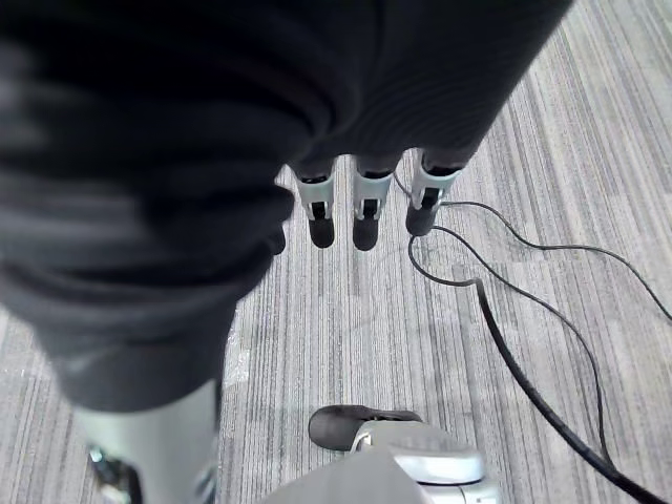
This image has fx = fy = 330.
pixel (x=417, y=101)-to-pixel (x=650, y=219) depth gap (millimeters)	570
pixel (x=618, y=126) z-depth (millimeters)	727
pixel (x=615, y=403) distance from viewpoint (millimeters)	550
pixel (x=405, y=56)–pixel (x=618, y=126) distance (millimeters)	965
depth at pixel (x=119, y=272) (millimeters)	60
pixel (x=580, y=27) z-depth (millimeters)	819
